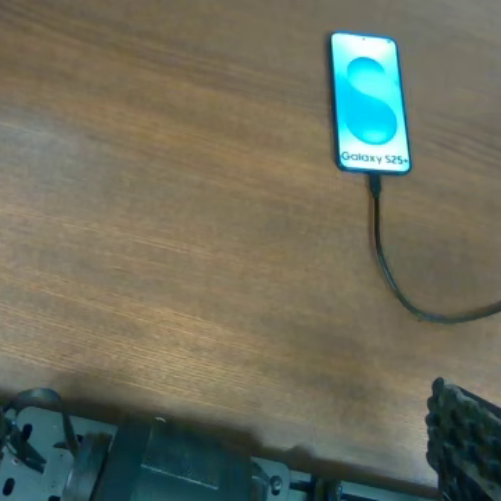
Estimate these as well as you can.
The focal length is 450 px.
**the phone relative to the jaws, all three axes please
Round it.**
Right by 0.15 m / up by 0.02 m / forward by 0.42 m.

